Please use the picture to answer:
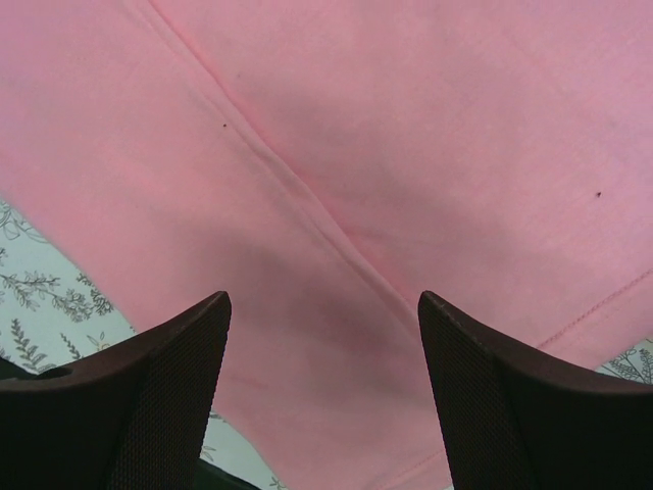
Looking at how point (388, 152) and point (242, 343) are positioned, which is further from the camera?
point (242, 343)

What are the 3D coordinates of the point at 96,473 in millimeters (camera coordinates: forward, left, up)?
(68, 40, -38)

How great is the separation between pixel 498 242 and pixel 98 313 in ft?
0.66

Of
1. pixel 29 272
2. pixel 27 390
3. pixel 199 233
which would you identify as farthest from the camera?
pixel 29 272

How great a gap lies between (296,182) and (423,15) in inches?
3.20

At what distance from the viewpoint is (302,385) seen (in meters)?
0.20

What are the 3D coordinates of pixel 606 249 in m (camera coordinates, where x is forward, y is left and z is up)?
(0.162, -0.114, 0.000)

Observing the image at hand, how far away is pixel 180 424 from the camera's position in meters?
0.10

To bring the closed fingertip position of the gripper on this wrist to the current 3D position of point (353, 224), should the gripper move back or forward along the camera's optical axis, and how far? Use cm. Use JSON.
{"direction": "forward", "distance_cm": 2.6}

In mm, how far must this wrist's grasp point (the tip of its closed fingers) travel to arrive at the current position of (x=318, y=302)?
39

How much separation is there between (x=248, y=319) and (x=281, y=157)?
0.258 feet

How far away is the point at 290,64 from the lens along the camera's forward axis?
0.533 ft

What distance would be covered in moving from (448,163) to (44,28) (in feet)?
0.60

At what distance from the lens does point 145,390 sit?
0.269 feet

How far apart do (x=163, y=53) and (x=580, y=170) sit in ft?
0.58

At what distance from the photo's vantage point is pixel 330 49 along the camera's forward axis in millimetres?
159

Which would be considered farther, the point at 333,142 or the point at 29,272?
the point at 29,272

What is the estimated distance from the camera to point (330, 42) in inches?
6.22

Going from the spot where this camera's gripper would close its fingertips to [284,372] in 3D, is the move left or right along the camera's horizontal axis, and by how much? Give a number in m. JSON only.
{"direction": "left", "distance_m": 0.020}

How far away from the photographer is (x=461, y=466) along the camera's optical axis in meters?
0.10

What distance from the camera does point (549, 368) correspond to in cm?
7.9

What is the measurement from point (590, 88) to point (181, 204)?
0.17 meters

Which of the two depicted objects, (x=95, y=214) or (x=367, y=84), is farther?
(x=95, y=214)

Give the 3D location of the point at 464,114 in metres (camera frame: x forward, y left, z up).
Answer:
(0.157, -0.054, 0.053)

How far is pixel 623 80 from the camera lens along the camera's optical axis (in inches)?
5.75

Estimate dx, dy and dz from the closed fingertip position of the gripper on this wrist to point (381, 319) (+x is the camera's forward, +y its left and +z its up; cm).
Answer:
(3.6, -2.6, -1.3)

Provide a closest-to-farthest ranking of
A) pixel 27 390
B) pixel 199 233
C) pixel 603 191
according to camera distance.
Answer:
pixel 27 390, pixel 603 191, pixel 199 233
